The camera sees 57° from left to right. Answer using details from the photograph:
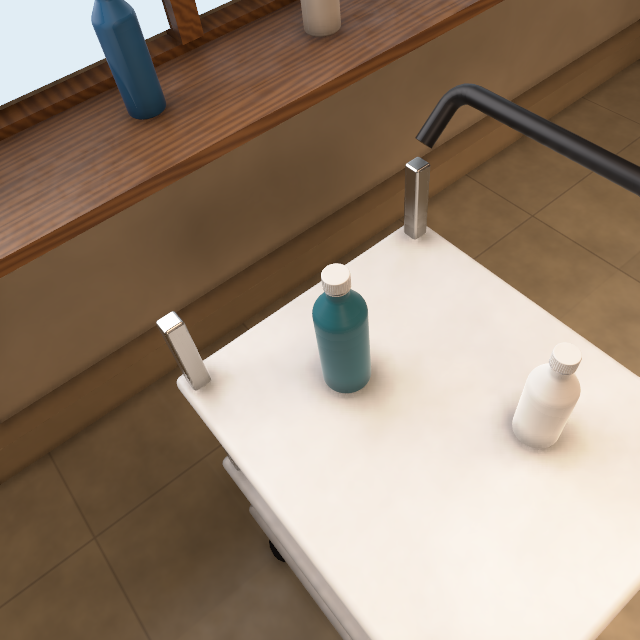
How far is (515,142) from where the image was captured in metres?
2.362

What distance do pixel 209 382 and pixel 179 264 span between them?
0.925 metres

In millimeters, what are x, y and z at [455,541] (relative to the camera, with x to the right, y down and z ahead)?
(161, 263, 700)

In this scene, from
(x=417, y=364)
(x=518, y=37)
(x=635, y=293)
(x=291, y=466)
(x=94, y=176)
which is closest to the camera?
(x=291, y=466)

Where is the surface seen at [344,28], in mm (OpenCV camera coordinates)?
(50, -592, 1196)

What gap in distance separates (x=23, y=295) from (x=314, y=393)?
96.4 cm

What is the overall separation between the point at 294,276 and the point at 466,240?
2.045ft

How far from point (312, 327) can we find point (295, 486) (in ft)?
0.830

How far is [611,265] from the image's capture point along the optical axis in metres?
1.943

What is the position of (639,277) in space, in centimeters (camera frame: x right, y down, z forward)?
(103.2, -13.7, 190.2)

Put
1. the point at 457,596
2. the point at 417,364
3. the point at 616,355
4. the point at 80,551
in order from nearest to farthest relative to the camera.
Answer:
the point at 457,596 → the point at 417,364 → the point at 80,551 → the point at 616,355

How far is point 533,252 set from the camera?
2.009 meters

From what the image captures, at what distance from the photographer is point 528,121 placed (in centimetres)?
78.4

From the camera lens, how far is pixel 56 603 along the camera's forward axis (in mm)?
1476

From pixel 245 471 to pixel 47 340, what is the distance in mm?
1031

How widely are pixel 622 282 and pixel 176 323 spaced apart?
1632mm

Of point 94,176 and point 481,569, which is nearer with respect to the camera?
point 481,569

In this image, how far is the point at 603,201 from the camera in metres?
2.120

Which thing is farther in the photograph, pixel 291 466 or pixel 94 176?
pixel 94 176

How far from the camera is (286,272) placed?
6.348 ft

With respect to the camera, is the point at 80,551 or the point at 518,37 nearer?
the point at 80,551

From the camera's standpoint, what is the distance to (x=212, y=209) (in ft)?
5.494

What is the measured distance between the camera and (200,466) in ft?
5.443
